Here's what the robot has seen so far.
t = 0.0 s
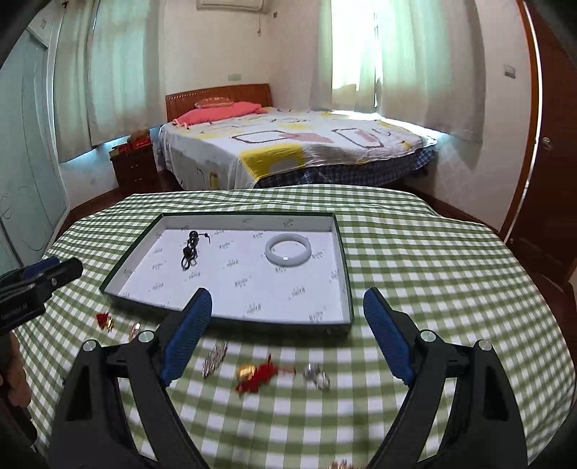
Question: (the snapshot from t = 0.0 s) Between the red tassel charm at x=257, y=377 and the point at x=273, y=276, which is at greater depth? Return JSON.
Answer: {"answer": "point at x=273, y=276"}

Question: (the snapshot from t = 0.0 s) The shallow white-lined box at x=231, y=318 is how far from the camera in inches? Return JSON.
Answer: {"answer_in": 7.9}

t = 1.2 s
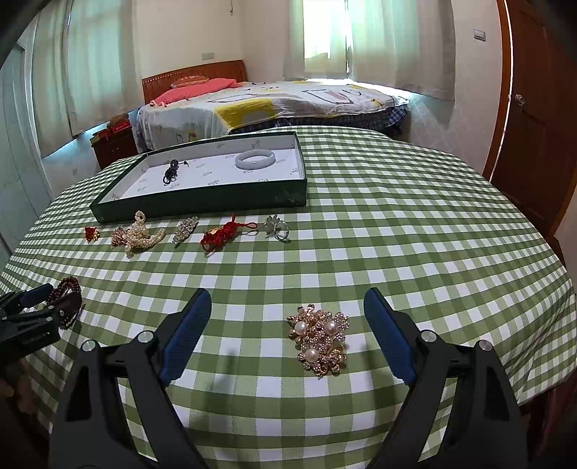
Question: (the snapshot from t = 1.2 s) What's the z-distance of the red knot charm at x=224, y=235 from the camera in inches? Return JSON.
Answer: {"answer_in": 8.5}

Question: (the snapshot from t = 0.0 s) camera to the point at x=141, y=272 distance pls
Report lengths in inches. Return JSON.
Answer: {"answer_in": 11.8}

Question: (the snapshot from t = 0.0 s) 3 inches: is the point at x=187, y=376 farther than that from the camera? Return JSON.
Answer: {"answer": true}

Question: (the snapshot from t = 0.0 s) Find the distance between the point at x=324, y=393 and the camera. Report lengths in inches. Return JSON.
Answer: {"answer_in": 6.5}

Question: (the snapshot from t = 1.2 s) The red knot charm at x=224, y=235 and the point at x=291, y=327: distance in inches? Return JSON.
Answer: {"answer_in": 4.5}

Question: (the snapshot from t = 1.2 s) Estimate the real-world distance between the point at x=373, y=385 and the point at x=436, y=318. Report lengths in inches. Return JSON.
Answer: {"answer_in": 3.0}

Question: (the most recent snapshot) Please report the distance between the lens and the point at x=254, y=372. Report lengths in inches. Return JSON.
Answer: {"answer_in": 4.8}

